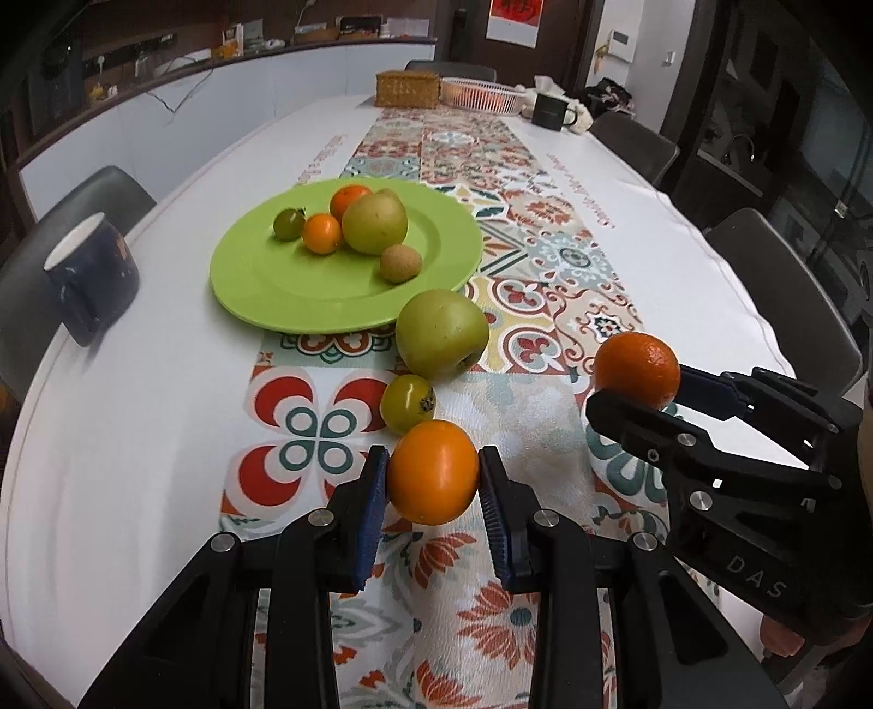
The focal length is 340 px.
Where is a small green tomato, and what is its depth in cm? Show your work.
Position in the image: (406, 403)
Opposite edges: (380, 416), (432, 387)
Size in pixels = sqrt((432 - 380)^2 + (416 - 387)^2) = 60 px
Real size ≈ 2.8 cm
Distance = focal length * real size / size in pixels = 340 * 2.8 / 60 = 15.9 cm
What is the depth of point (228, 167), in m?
0.389
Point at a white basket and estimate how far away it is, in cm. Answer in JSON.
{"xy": [480, 94], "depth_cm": 63.0}
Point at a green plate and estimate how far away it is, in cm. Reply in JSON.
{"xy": [262, 283], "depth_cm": 21.2}
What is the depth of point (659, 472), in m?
0.165
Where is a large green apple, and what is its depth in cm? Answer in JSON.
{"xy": [376, 224], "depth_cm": 21.3}
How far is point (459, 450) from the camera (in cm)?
10.7
